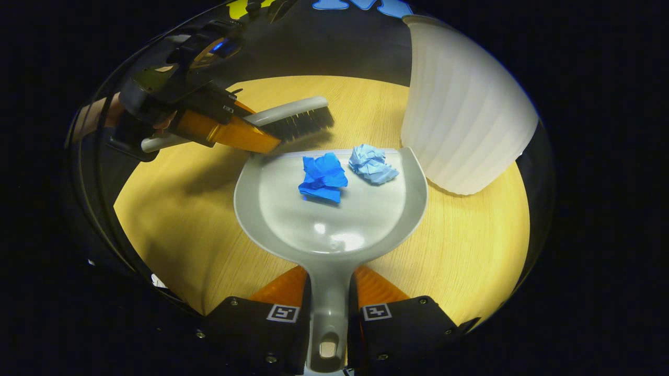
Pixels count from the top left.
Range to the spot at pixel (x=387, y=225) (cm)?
approx. 16.6 cm
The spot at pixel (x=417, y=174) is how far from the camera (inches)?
approx. 6.7 in
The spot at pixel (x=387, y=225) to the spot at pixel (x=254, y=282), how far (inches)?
approx. 6.6 in
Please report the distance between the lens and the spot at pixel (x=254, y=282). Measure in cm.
approx. 14.9 cm
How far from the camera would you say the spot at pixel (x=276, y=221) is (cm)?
approx. 17.3 cm
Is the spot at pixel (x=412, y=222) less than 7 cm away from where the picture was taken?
no
